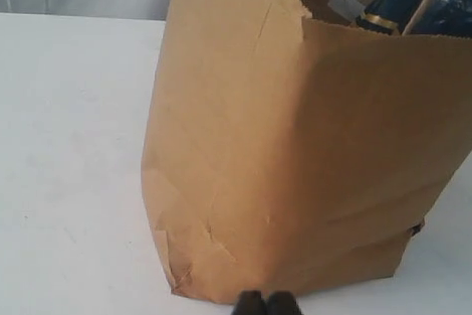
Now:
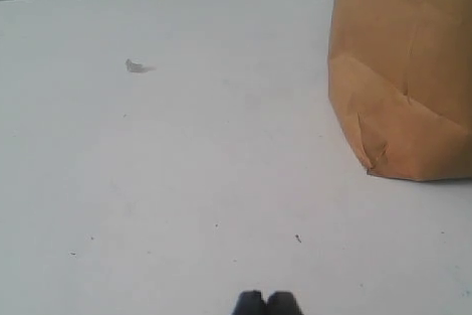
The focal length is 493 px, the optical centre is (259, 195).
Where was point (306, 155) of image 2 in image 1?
[114, 268]
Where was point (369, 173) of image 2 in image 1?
[173, 292]
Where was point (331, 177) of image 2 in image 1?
[137, 298]
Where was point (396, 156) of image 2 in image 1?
[198, 282]
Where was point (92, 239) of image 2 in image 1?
out of view
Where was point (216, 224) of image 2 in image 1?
out of view
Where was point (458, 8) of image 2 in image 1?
[247, 199]
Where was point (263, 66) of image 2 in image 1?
[78, 141]
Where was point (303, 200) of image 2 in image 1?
out of view
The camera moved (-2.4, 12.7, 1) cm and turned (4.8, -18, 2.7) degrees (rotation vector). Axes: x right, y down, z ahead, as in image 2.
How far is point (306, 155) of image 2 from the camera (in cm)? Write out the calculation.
Same point in image 1: (114, 268)
Lens distortion: small
Corrected for the turn = (114, 268) rotated by (-4.8, 18, -2.7) degrees = (276, 310)
Shift in y = 310 - 155 = 155 px
Pixels from centre = 310 - 195 = 115 px
Depth = (focal length · move down - pixels from centre · move ahead) / shift = (493 · 12.7 - 115 · 1) / 155 = (6261.1 - 115) / 155 = 6146.1 / 155 = 39.7 cm
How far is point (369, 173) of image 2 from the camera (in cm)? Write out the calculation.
Same point in image 1: (173, 292)
Lens distortion: small
Corrected for the turn = (173, 292) rotated by (-4.8, 18, -2.7) degrees = (335, 336)
Shift in y = 336 - 173 = 163 px
Pixels from centre = 336 - 195 = 141 px
Depth = (focal length · move down - pixels from centre · move ahead) / shift = (493 · 12.7 - 141 · 1) / 163 = (6261.1 - 141) / 163 = 6120.1 / 163 = 37.5 cm
